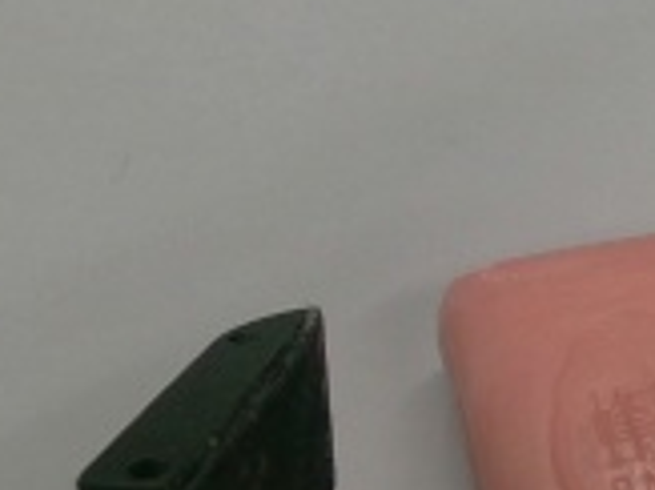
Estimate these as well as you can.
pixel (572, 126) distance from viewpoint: 19.2 centimeters.
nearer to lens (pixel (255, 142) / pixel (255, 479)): Pixel (255, 479).
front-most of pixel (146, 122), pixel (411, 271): Pixel (411, 271).
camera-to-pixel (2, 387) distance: 17.2 centimeters.
